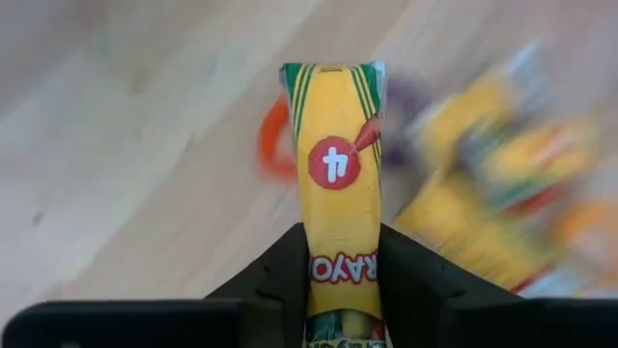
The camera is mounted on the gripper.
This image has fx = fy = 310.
> Please estimate how far the spot at pixel [551, 73] lies from the yellow crayon box at pixel [338, 165].
approx 19.3 centimeters
> Ranking the yellow crayon box at pixel [338, 165] and the spot at pixel [186, 146] by distance from the camera, which comes out farther?
The spot at pixel [186, 146] sits farther back.
> the camera and the spot at pixel [375, 130] more than 4 centimeters apart? (yes/no)
yes
> So how far is the spot at pixel [306, 147] from the spot at pixel [186, 146]?
~10.7 centimeters
